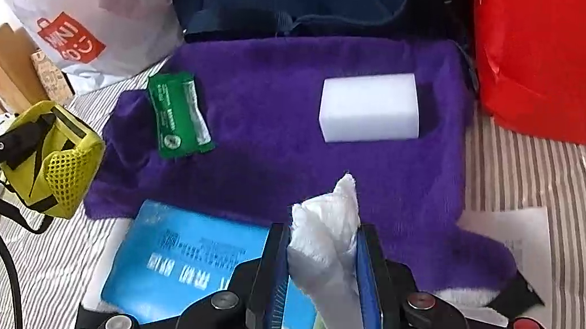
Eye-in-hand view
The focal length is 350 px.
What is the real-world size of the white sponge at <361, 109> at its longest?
79 mm
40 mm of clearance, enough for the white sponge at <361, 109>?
nope
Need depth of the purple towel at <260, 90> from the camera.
362 mm
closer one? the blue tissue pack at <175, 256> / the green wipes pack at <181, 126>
the blue tissue pack
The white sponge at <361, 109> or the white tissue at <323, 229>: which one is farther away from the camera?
the white sponge
